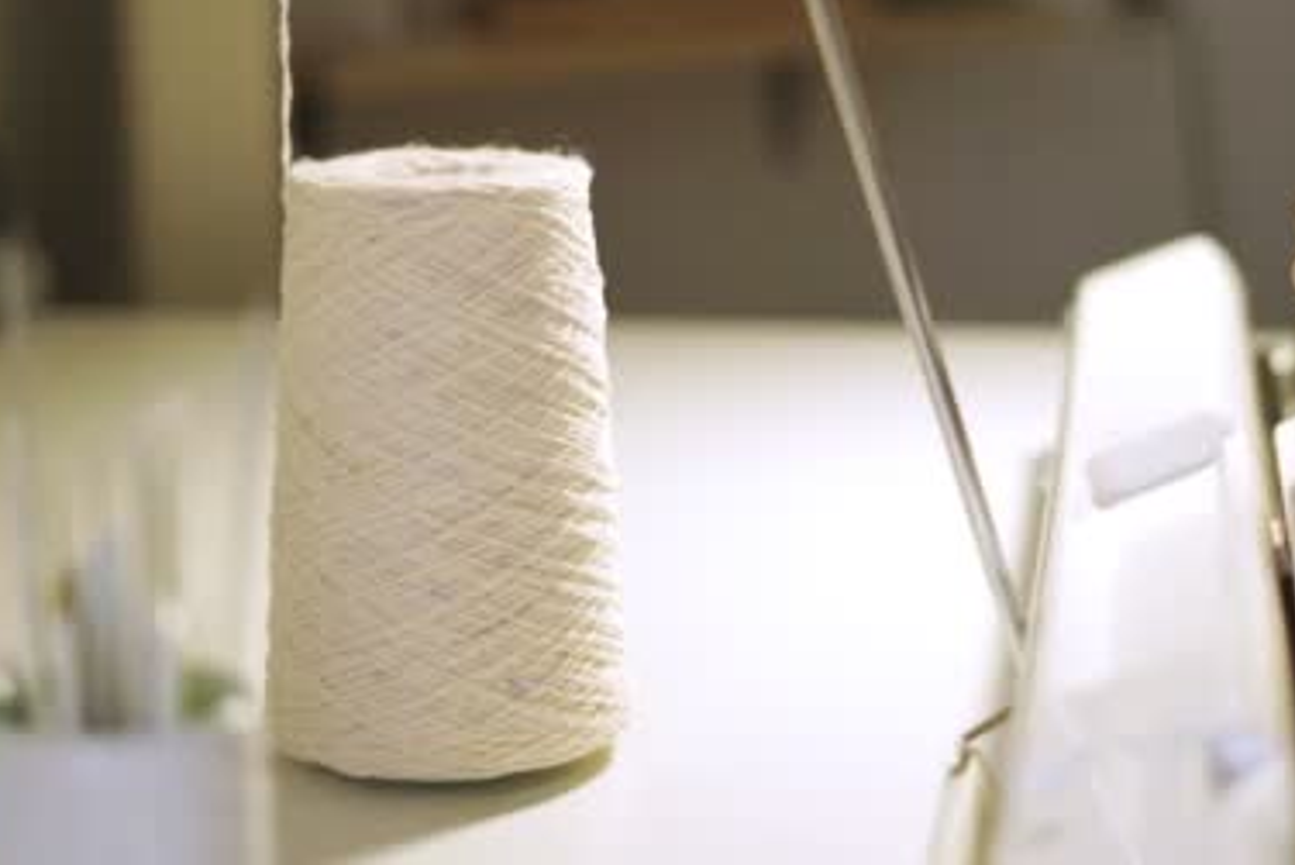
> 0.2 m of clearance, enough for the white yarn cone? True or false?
true
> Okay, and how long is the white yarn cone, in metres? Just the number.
0.21
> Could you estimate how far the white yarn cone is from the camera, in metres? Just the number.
1.45
